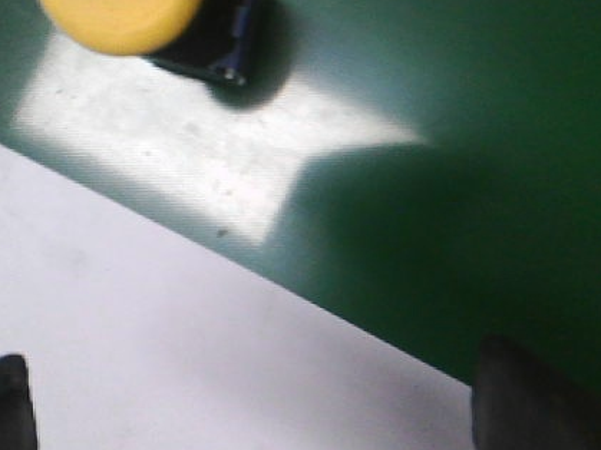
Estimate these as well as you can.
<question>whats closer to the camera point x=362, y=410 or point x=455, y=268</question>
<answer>point x=455, y=268</answer>
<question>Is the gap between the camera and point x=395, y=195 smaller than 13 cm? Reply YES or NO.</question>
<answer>NO</answer>
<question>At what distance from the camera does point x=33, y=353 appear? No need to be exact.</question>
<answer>30 cm</answer>
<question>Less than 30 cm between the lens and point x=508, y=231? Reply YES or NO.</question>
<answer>YES</answer>
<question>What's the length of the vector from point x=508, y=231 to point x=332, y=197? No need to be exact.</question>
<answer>5 cm</answer>
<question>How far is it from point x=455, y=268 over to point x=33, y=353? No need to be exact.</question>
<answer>19 cm</answer>
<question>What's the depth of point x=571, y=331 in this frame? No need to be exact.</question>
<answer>21 cm</answer>
